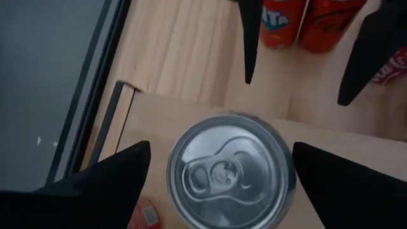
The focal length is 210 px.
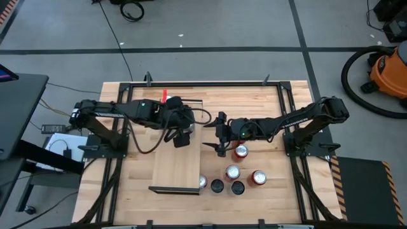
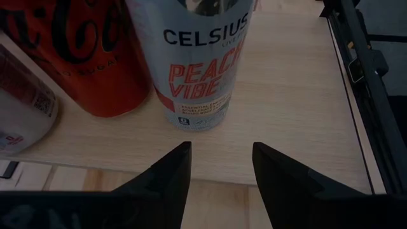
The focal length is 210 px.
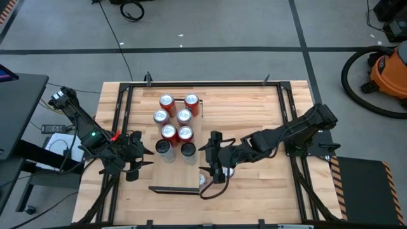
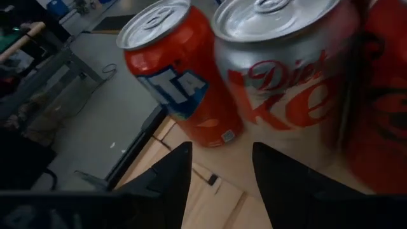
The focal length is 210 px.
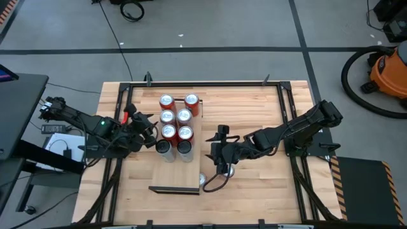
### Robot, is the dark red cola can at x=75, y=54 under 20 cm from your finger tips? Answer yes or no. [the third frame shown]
Yes

